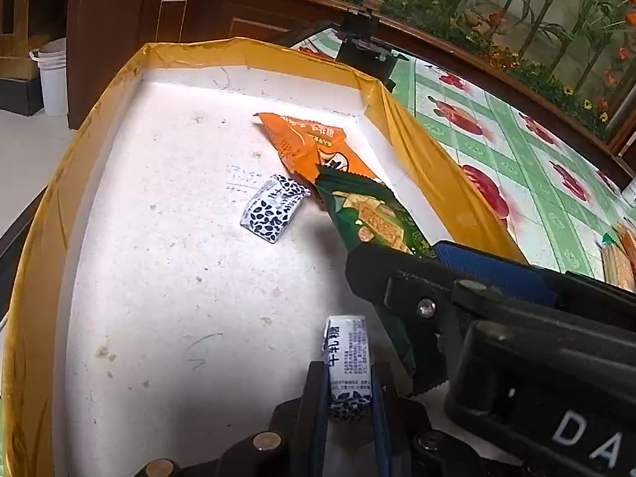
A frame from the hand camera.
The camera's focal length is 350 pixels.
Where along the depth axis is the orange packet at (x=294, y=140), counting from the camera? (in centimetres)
19.4
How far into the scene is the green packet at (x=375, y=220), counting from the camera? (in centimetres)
13.7
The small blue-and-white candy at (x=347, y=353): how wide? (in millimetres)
14
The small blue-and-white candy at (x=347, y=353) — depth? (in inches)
4.7
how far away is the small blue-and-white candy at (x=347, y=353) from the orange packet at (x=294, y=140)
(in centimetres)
13.3
